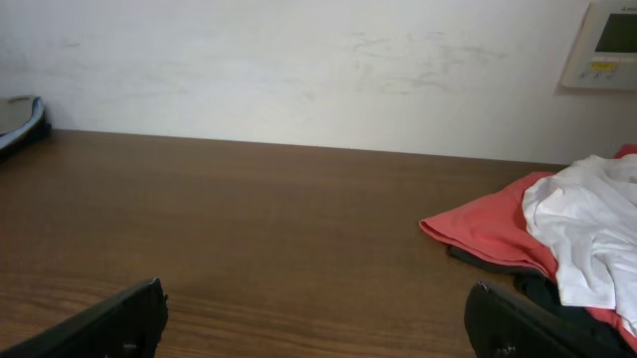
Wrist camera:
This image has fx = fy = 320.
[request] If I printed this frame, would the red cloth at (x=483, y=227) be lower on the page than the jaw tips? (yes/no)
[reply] no
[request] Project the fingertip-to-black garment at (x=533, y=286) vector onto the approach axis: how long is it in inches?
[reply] 6.9 inches
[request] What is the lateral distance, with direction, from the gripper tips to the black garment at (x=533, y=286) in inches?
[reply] 8.5 inches to the right
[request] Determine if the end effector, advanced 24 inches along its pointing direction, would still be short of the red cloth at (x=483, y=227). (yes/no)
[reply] no
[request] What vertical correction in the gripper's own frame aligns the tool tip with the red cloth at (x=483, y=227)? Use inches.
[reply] 5.9 inches down
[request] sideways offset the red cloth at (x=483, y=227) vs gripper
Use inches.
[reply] 8.1 inches to the right
